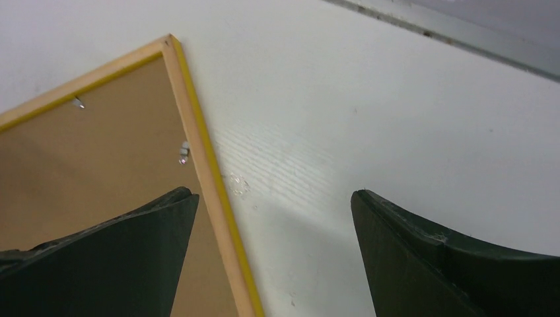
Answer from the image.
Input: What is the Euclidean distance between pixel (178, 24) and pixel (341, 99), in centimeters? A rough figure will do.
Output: 20 centimeters.
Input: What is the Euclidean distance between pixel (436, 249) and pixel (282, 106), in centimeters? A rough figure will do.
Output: 23 centimeters.
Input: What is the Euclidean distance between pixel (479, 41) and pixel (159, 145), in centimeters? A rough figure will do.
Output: 33 centimeters.
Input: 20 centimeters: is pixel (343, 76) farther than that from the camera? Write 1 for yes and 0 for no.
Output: 1
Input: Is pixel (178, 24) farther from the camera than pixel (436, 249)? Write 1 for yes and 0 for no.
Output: 1
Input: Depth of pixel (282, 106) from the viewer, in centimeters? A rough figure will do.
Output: 29 centimeters.
